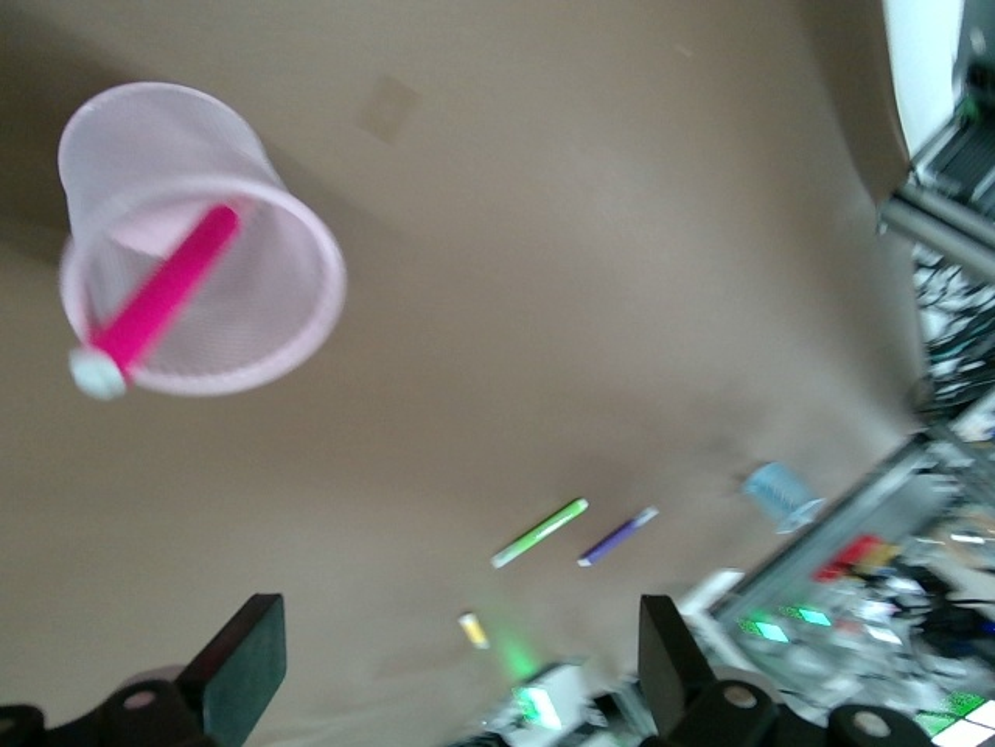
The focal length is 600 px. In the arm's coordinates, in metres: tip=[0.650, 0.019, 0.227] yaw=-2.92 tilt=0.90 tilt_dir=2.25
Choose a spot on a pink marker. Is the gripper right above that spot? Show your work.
Pink marker: at (164, 296)
Spot straight below the gripper: (281, 264)
Error right in the picture ≈ -0.045 m
Error up in the picture ≈ 0.020 m (measured parallel to the ground, though from here the point appears below the landing spot)
Picture right, in the arm's axes = (cos(yaw), sin(yaw)) = (cos(-2.92), sin(-2.92)) = (-0.976, -0.220)
Picture up, in the arm's axes = (-sin(yaw), cos(yaw)) = (0.220, -0.976)
Move = error right × picture right + error up × picture up = -0.045 × (-0.976, -0.220) + 0.020 × (0.220, -0.976) = (0.048, -0.010) m
Target = tip + move = (0.650, 0.019) + (0.048, -0.010) = (0.698, 0.009) m
Length of the move = √(0.048² + (-0.010)²) = 0.049 m
Lined up (within 0.02 m)? 0.049 ≥ 0.02, so no
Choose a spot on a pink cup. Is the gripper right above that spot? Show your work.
Pink cup: at (289, 203)
Spot straight below the gripper: (281, 264)
Error right in the picture ≈ 0.007 m
Error up in the picture ≈ 0.049 m
Picture right, in the arm's axes = (cos(yaw), sin(yaw)) = (cos(-2.92), sin(-2.92)) = (-0.976, -0.220)
Picture up, in the arm's axes = (-sin(yaw), cos(yaw)) = (0.220, -0.976)
Move = error right × picture right + error up × picture up = 0.007 × (-0.976, -0.220) + 0.049 × (0.220, -0.976) = (0.004, -0.049) m
Target = tip + move = (0.650, 0.019) + (0.004, -0.049) = (0.654, -0.030) m
Length of the move = √(0.004² + (-0.049)²) = 0.049 m
Lined up (within 0.02 m)? 0.049 ≥ 0.02, so no
